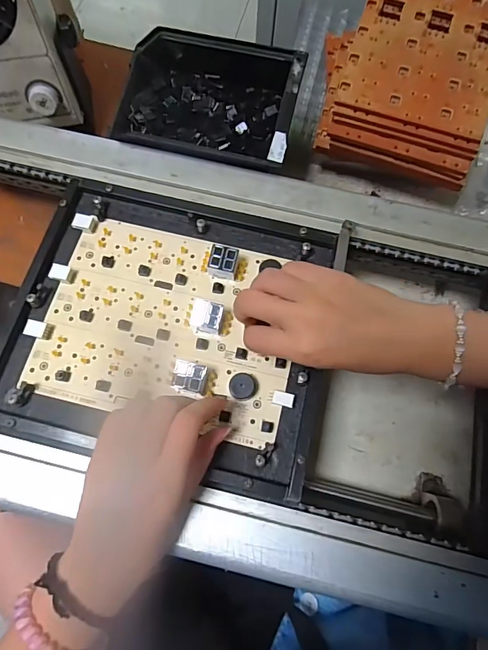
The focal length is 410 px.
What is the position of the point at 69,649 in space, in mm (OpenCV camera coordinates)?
(-106, 198, 267)

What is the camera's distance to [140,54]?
0.44 metres

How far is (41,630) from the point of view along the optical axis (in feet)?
0.88

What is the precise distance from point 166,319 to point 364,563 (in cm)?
24.3

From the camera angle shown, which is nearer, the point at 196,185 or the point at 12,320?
the point at 12,320

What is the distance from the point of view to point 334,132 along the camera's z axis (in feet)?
1.39

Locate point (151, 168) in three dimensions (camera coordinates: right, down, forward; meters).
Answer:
(-0.090, -0.152, 0.391)

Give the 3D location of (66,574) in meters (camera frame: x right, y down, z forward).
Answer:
(-0.112, 0.158, 0.274)

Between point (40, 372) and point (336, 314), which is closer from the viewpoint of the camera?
point (336, 314)

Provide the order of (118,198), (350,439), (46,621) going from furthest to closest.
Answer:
(350,439) → (118,198) → (46,621)

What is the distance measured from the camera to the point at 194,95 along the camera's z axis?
0.45m

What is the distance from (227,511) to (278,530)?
40 mm

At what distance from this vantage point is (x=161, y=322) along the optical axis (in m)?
0.36

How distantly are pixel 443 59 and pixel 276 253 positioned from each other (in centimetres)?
26.6

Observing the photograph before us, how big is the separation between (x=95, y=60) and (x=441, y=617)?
715mm

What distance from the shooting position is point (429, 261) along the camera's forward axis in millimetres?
383

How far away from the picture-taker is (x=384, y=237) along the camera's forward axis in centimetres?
38.2

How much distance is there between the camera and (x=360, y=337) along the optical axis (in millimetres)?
272

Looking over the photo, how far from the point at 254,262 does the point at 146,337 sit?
11.8 centimetres

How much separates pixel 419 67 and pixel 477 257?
0.20 metres

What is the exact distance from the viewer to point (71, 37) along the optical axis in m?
0.44

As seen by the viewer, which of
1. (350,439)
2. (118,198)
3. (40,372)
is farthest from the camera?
(350,439)
